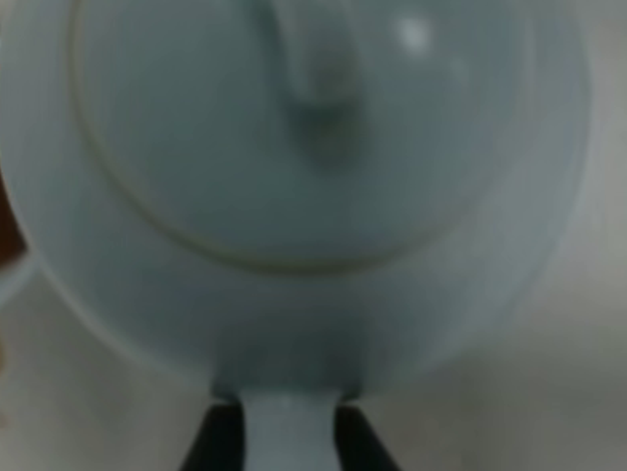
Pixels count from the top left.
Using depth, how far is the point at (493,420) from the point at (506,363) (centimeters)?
Estimated: 1.1 cm.
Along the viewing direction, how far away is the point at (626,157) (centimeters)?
About 16.7 cm from the camera.
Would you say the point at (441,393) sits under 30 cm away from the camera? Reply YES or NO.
YES
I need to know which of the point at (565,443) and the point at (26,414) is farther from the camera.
the point at (26,414)
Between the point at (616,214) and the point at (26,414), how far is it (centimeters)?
~14.1 cm
